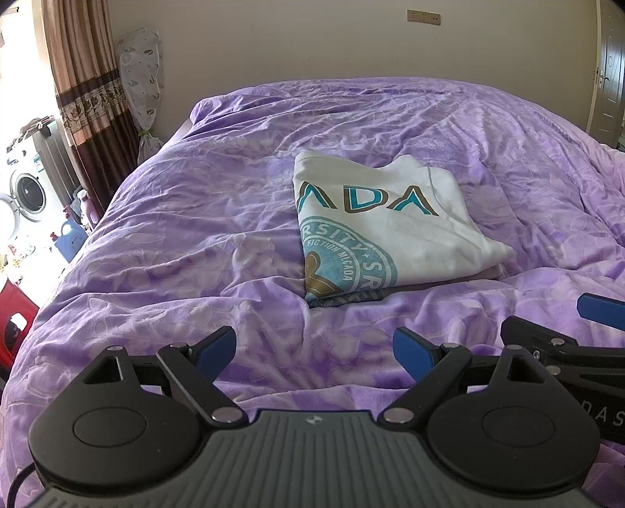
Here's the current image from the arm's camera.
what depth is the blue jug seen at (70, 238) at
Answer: Somewhere near 121.6 cm.
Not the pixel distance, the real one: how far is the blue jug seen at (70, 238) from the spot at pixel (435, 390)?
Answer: I get 182.9 cm.
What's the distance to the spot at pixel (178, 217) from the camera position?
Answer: About 43.0 cm.
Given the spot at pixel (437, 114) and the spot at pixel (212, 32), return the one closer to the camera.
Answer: The spot at pixel (437, 114), I think.
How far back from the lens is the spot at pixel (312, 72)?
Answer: The camera is 171.7 cm from the spot at pixel (312, 72).
